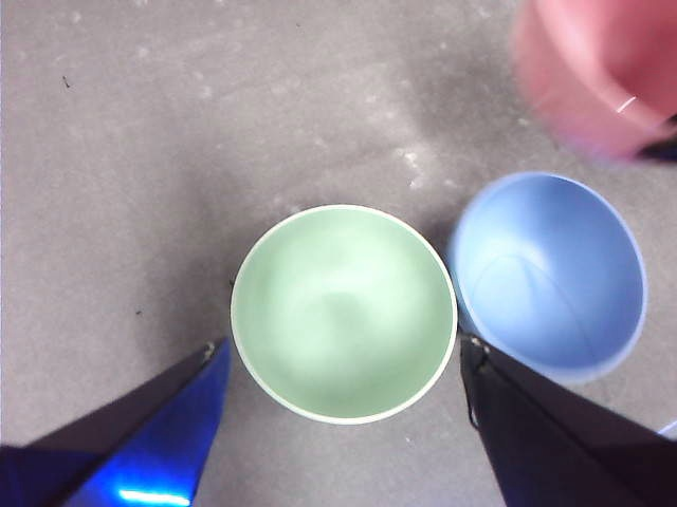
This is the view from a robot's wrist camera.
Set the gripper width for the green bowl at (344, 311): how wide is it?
150mm
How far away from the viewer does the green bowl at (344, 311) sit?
391mm
